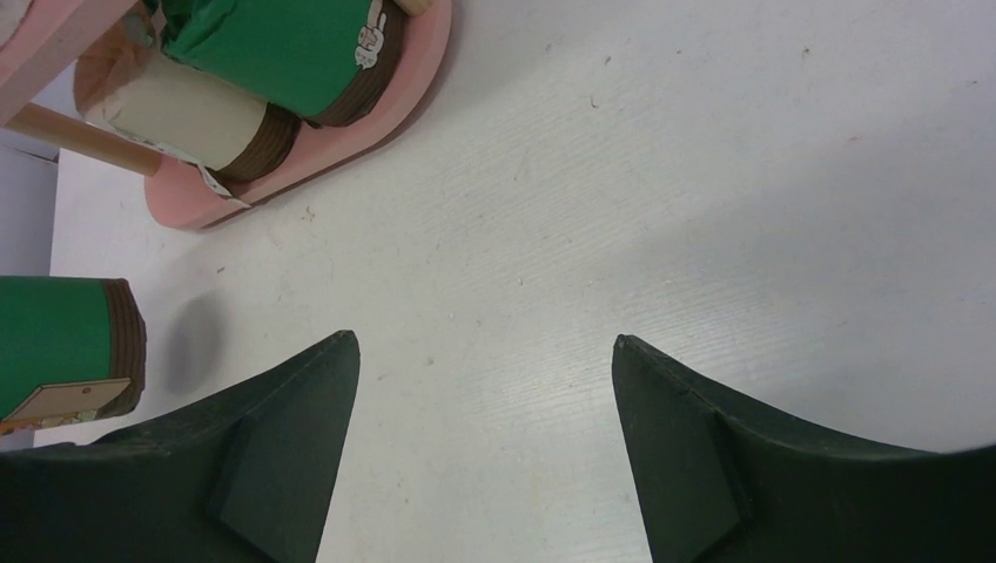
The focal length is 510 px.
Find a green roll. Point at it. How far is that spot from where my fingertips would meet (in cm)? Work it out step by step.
Where the fingertips would meet: at (483, 343), depth ≈ 14.9 cm
Green roll: at (71, 317), depth ≈ 37.0 cm
Forward = object depth − fingertip depth = 37.0 − 14.9 = 22.1 cm
Right of the fingertips ≈ -30.8 cm
Down from the fingertips ≈ 0.9 cm
Straight-line distance = √(forward² + right² + down²) = √(22.1² + (-30.8)² + 0.9²) = 37.9 cm
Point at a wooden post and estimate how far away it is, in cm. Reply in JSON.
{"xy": [42, 123], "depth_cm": 43.4}
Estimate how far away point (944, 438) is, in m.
0.20
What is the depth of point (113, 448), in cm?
6.7
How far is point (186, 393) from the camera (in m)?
0.48
